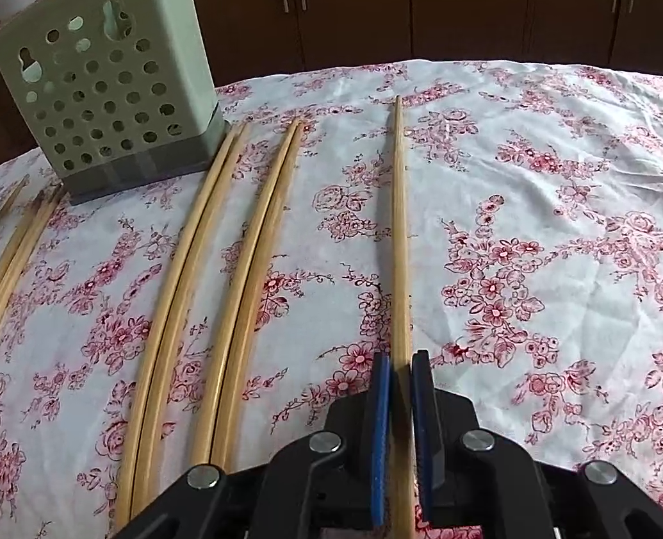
| point (263, 89) z distance from camera | 30.1 centimeters |
| closer to camera (point (197, 48) vs point (626, 183)) | point (626, 183) |
| nearest to cam (point (359, 50)|point (462, 268)) | point (462, 268) |
| camera depth of point (554, 32) | 106.8 centimeters |
| point (624, 340) distance from viewpoint | 11.7 centimeters |
| point (624, 340) to point (554, 32) straight line | 146.2 centimeters |
